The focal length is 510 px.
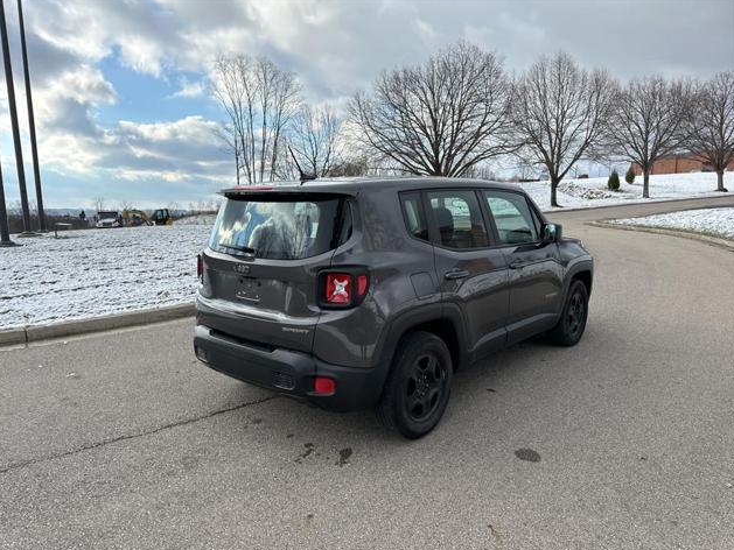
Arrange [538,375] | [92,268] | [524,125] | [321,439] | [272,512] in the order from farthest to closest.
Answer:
1. [524,125]
2. [92,268]
3. [538,375]
4. [321,439]
5. [272,512]

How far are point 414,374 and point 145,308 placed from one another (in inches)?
179

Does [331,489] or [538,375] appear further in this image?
[538,375]

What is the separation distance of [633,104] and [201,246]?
42.6m

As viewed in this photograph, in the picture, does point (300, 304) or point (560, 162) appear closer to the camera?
point (300, 304)

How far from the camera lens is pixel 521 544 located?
2429 millimetres

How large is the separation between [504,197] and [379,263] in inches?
76.0

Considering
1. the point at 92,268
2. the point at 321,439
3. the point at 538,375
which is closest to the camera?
the point at 321,439

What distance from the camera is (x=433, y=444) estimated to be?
3358 millimetres

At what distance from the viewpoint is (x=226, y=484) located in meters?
2.92

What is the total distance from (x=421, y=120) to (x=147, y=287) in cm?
2988

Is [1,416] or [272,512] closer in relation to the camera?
[272,512]

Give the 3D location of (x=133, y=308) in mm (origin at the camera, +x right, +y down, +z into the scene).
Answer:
(-3044, 434, 6606)

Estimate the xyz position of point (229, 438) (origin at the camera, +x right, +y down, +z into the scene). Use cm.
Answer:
(-94, 111, 344)

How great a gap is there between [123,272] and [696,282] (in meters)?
10.2

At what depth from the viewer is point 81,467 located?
10.1 feet

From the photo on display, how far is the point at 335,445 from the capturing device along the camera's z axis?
3.35 m

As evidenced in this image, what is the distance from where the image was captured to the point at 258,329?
10.6ft

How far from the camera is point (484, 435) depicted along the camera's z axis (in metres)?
3.47

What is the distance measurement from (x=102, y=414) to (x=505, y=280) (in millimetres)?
3278

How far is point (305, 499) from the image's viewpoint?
278 cm

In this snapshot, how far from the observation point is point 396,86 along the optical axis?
3422cm

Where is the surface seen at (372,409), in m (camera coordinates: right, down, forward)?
(0.04, 0.89, 3.36)
